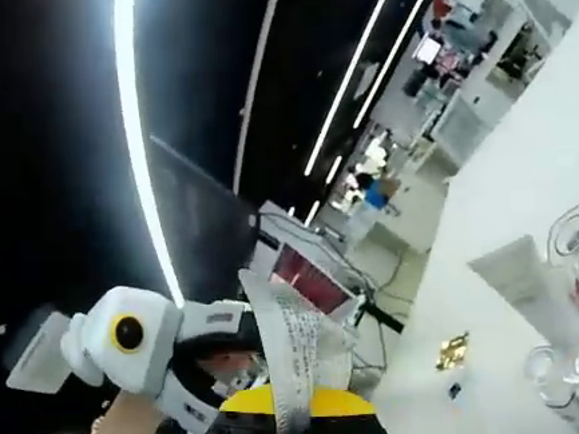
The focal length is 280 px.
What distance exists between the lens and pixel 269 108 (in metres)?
3.729

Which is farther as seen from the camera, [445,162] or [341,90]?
[341,90]

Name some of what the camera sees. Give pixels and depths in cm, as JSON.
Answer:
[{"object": "white tube", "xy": [523, 287], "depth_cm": 12.8}]

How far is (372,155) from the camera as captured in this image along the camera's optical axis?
17.605 feet

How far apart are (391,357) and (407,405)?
206 millimetres

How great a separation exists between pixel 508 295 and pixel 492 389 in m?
0.201

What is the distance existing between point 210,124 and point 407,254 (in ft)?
9.943

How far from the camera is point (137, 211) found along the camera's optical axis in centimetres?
259.5

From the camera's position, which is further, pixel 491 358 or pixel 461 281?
pixel 461 281

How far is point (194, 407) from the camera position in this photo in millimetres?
152

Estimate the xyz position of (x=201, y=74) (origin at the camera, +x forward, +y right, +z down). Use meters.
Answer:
(2.371, -0.838, -1.397)

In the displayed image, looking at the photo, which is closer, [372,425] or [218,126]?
[372,425]

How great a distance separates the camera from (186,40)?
6.348 ft

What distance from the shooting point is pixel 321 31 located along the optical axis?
3332 millimetres

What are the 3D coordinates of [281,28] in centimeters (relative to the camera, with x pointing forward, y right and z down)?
(276.6, -10.3, -222.6)

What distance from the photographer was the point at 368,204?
10.308ft

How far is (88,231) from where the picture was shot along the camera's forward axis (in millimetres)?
2125

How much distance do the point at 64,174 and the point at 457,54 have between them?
5057 millimetres
